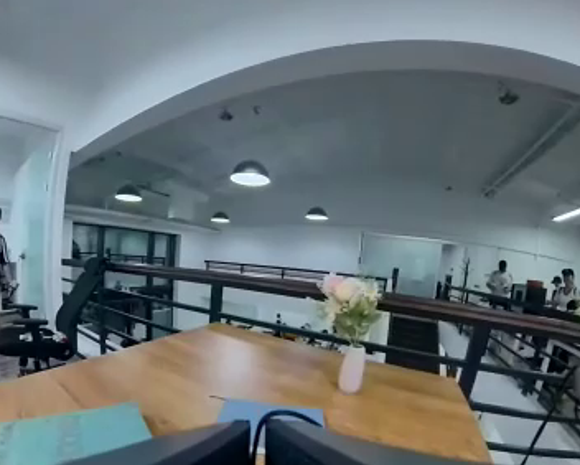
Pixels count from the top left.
the depth at the surface at x=98, y=305? Reply in plain English. -> The surface at x=98, y=305 is at a depth of 1.72 metres.
Looking at this photo, what's the depth of the surface at x=302, y=393? Reply in plain English. -> From the lens, the surface at x=302, y=393 is about 0.51 metres away.
Judging from the image, how far is the surface at x=392, y=223 from the surface at x=98, y=305? Reply in plain English. -> The 3D distance between the surface at x=392, y=223 and the surface at x=98, y=305 comes to 5.39 metres.
Depth comparison between the surface at x=417, y=108 and the surface at x=91, y=187: which is farther? Reply in plain English. -> Of the surface at x=417, y=108 and the surface at x=91, y=187, the one sitting further away is the surface at x=91, y=187.
Between the surface at x=56, y=333 and the surface at x=392, y=223, which is further from where the shot was taken? Reply in plain English. -> Given the surface at x=392, y=223 and the surface at x=56, y=333, the farther one from the lens is the surface at x=392, y=223.
What's the z-distance of the surface at x=455, y=134 from the camera? Reply in plain English. -> The surface at x=455, y=134 is at a depth of 3.34 metres.
What's the 3D distance the surface at x=417, y=108 to the surface at x=455, y=134? Reply in plain English. -> A straight line from the surface at x=417, y=108 to the surface at x=455, y=134 would be 0.79 metres long.
